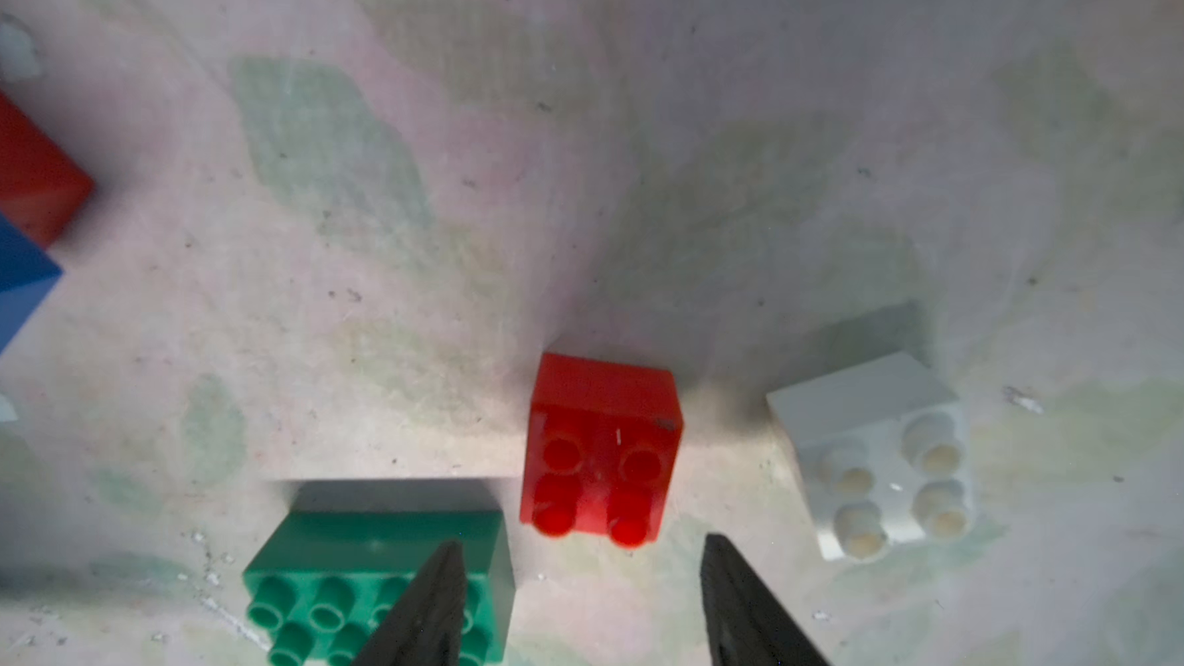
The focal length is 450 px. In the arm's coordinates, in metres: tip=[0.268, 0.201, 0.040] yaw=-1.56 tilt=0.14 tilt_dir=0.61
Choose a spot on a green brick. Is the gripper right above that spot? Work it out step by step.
Green brick: at (334, 566)
Where the gripper would land: (576, 540)
Gap right in the image ~ -0.062 m
Gap up in the image ~ -0.019 m
Image right, in the arm's axes = (cos(yaw), sin(yaw)) = (cos(-1.56), sin(-1.56)) = (0.011, -1.000)
Image up, in the arm's axes = (-sin(yaw), cos(yaw)) = (1.000, 0.011)
Move = gap right * image right + gap up * image up = -0.062 * (0.011, -1.000) + (-0.019) * (1.000, 0.011) = (-0.020, 0.062) m
Goal = tip + move = (0.268, 0.201) + (-0.020, 0.062) = (0.248, 0.263) m
Distance to move = sqrt((-0.020)**2 + 0.062**2) = 0.065 m
Lined up (within 0.02 m)? 0.065 >= 0.02, so no
